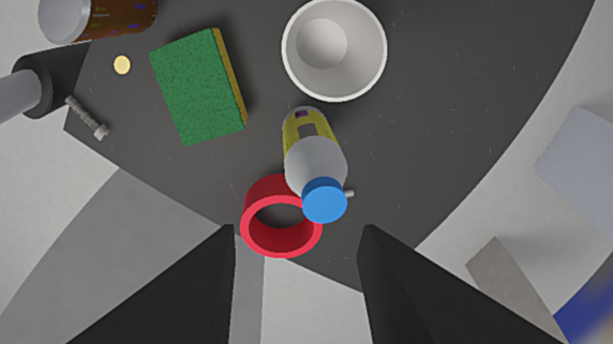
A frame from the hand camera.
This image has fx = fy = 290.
the can at (93, 9) relative offset (hand frame): 13.0 cm left, 8.7 cm up and 11.8 cm forward
lateral correction for the spot at (259, 154): 2.2 cm left
lateral correction for the bolt at (88, 118): left
shift to point the gripper at the coin at (122, 64): 17.8 cm left and 3.2 cm up
the bottle at (314, 164) left/right from fingers: 2.2 cm right
